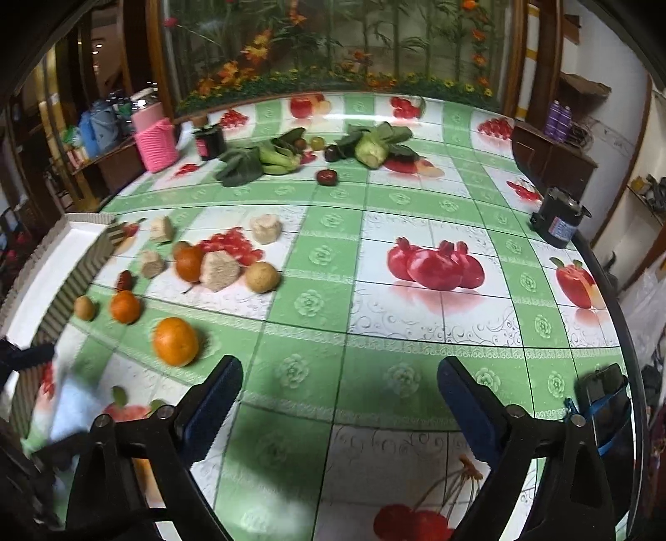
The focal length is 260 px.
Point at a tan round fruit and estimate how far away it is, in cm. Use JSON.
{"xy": [262, 276], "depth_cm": 17.5}
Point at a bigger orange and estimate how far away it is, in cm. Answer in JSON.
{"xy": [174, 338], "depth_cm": 13.3}
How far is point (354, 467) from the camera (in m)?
0.112
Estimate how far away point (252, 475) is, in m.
0.107
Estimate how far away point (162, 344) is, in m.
0.130
